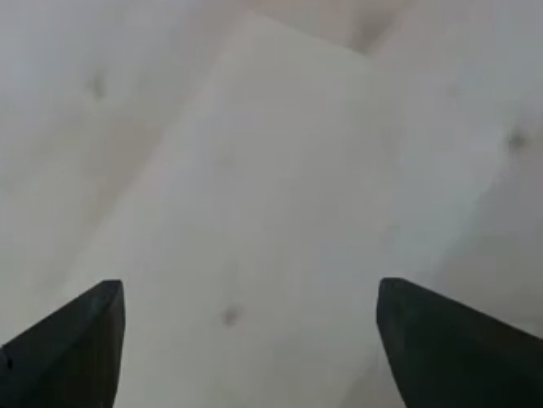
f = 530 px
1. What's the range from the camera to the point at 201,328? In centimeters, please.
15.2
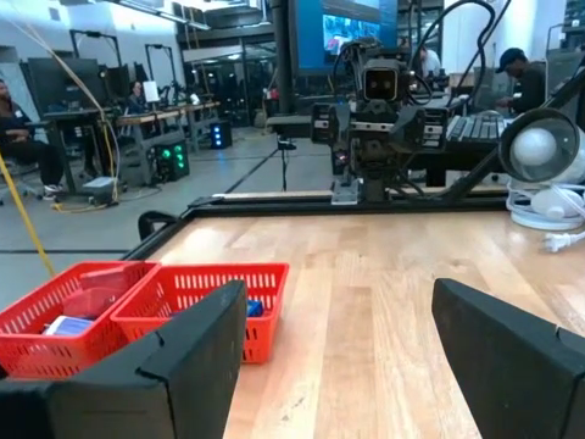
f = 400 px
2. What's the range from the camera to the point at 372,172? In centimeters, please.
73.1
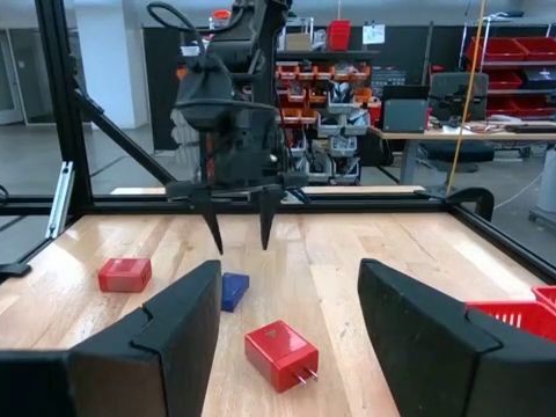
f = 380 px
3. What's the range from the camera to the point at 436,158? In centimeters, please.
302.9
